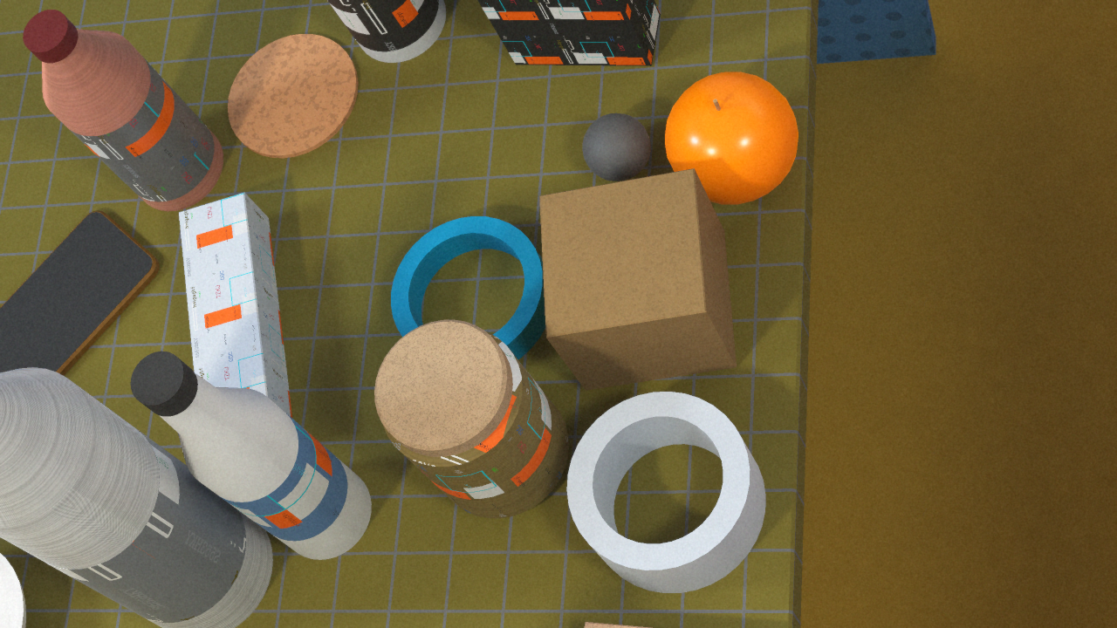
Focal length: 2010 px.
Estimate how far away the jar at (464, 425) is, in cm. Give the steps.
True span: about 8.1 cm
Edge pixels: (421, 469), (523, 367)
Span in the image = sqrt((523 - 421)^2 + (469 - 367)^2) = 144 px
Depth = focal length * true span / span in the image = 2010 * 8.1 / 144 = 113.1 cm
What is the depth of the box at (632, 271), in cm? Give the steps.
True span: about 12.2 cm
Edge pixels: (619, 181), (649, 379)
Span in the image = sqrt((649 - 619)^2 + (379 - 181)^2) = 200 px
Depth = focal length * true span / span in the image = 2010 * 12.2 / 200 = 122.6 cm
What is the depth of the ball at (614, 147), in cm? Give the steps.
True span: about 4.1 cm
Edge pixels: (583, 147), (649, 147)
Span in the image = 649 - 583 = 66 px
Depth = focal length * true span / span in the image = 2010 * 4.1 / 66 = 124.9 cm
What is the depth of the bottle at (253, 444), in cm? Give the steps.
True span: about 5.8 cm
Edge pixels: (216, 494), (280, 409)
Span in the image = sqrt((280 - 216)^2 + (494 - 409)^2) = 106 px
Depth = focal length * true span / span in the image = 2010 * 5.8 / 106 = 110.0 cm
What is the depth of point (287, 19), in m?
1.402
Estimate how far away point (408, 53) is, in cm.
135.3
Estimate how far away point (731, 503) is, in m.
1.120
